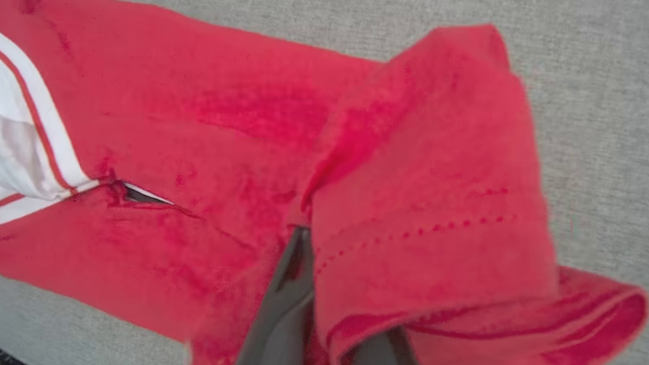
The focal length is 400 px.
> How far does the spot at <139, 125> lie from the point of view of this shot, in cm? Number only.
18.7
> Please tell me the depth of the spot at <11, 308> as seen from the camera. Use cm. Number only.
22.6
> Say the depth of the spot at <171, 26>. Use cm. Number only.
19.6
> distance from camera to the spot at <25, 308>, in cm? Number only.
22.3
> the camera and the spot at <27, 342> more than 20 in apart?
No.
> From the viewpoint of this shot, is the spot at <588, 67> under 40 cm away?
Yes.
